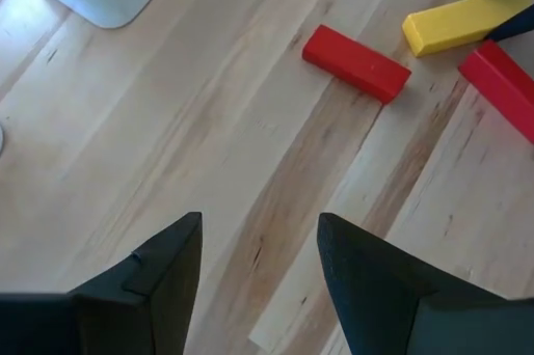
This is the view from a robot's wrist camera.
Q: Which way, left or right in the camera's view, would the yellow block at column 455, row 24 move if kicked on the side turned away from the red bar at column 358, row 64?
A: left
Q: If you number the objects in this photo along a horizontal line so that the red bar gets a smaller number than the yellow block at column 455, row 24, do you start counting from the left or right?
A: left
